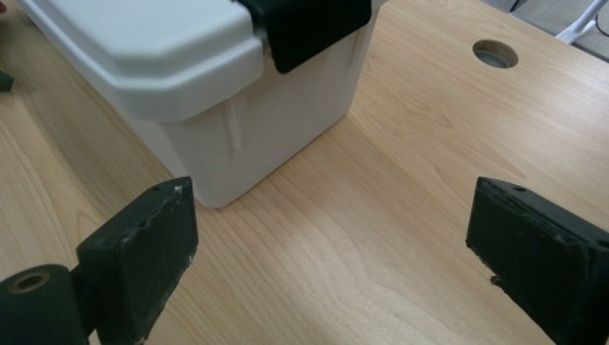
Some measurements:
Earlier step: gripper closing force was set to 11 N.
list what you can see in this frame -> A pale lidded container with a dark clasp, a wood-grain table with a round hole, and two dark gripper fingers.
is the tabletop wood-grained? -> Yes, the tabletop has a light wood grain.
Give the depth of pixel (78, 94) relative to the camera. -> 11.4 in
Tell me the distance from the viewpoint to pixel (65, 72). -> 11.9 in
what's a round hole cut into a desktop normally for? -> It's normally for passing cables through the desk.
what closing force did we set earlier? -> 11 N
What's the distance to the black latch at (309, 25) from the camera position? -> 5.4 in
